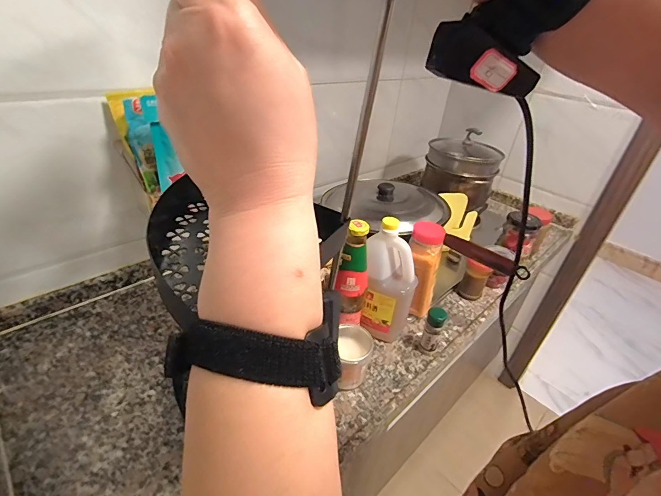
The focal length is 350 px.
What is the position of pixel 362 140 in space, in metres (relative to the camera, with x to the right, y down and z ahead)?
(0.039, -0.130, 0.419)

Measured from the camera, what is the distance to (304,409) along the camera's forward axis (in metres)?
0.155

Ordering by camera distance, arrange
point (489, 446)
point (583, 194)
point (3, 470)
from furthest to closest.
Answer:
point (489, 446)
point (583, 194)
point (3, 470)

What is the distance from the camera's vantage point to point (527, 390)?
1.674 m

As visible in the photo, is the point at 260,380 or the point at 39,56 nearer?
the point at 260,380

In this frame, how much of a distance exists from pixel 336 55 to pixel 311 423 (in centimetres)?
100.1

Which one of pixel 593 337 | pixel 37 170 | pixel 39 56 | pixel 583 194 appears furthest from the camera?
pixel 593 337

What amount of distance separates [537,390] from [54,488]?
187.4cm

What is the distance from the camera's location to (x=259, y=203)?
0.162 meters

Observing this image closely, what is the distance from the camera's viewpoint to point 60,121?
596 mm

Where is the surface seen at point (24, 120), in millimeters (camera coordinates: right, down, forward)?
(-497, -207, 563)

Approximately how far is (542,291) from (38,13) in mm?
1678

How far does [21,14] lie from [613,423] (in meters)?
0.821

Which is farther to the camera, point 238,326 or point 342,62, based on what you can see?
point 342,62

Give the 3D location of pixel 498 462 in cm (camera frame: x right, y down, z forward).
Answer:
(15.3, 19.5, 31.6)

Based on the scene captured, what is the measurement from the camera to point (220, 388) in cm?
14.8

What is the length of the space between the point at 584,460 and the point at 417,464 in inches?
55.26

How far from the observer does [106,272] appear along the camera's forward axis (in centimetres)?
75.8

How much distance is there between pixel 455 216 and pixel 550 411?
3.970ft

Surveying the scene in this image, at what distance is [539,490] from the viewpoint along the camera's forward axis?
219 mm

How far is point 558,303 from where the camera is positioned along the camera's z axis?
144.0 centimetres

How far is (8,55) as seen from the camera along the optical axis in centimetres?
52.2
